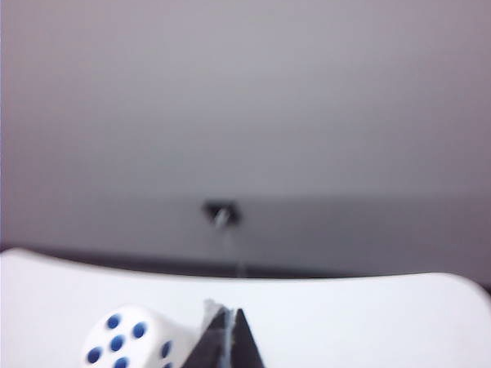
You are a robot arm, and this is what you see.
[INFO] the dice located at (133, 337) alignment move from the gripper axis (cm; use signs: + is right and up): -12.5, -25.0
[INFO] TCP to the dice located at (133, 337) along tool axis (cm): 16.3
